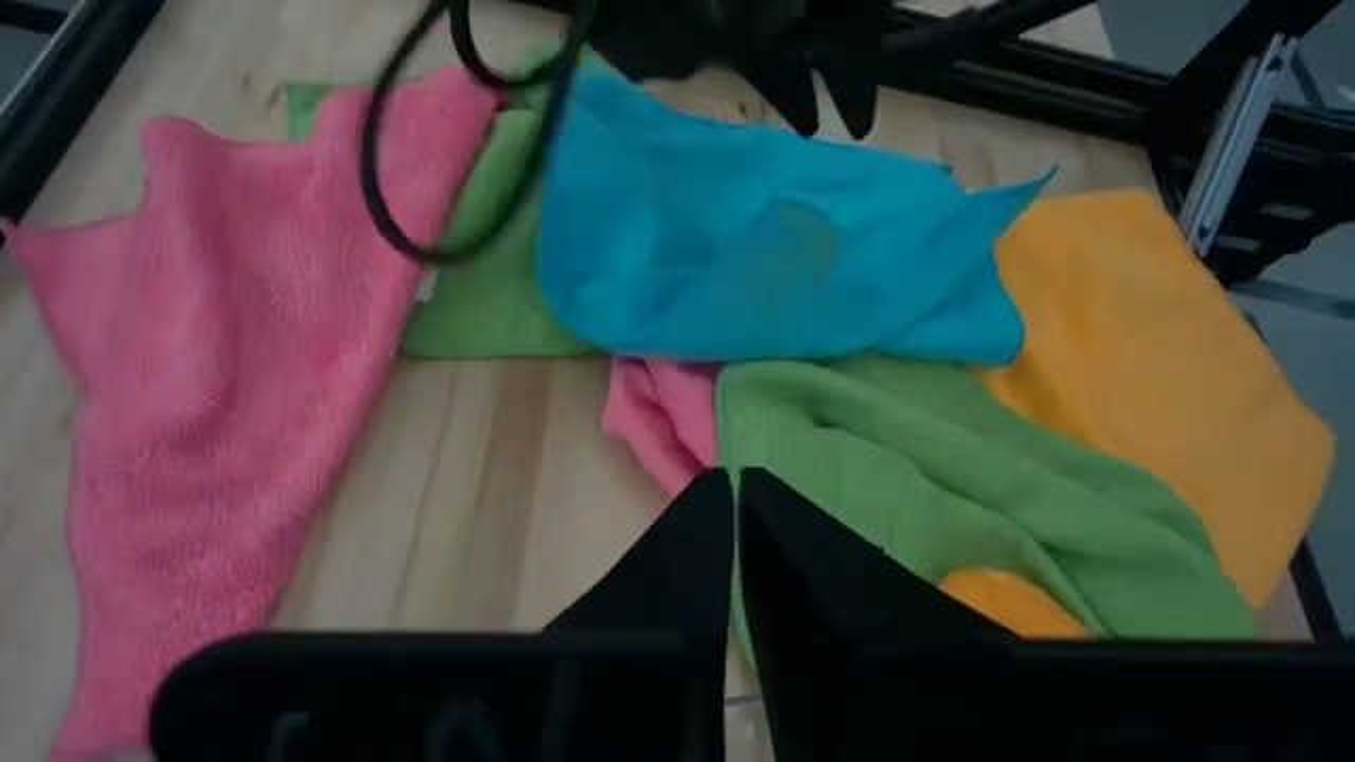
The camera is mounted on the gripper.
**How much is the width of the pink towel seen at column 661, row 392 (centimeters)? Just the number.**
5.4

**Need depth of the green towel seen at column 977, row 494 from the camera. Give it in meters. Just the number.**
0.341

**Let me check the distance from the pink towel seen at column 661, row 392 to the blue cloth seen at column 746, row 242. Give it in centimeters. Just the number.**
12.9

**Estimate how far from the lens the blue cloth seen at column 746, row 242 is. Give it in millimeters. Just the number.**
408

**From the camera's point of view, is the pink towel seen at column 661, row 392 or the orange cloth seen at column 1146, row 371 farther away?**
orange cloth

